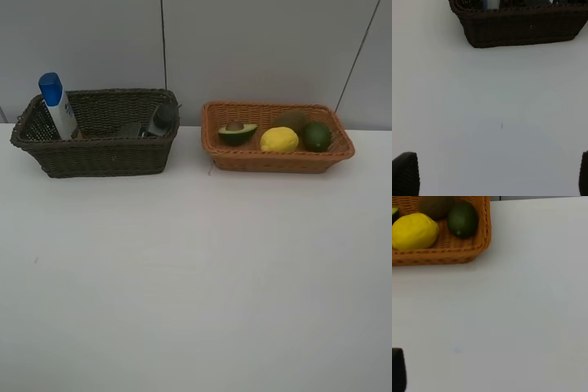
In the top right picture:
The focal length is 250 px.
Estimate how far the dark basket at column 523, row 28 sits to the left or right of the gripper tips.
Right 0.060 m
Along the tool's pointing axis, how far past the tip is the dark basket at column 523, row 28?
0.410 m
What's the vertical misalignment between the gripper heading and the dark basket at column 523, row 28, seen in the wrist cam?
Up 0.011 m
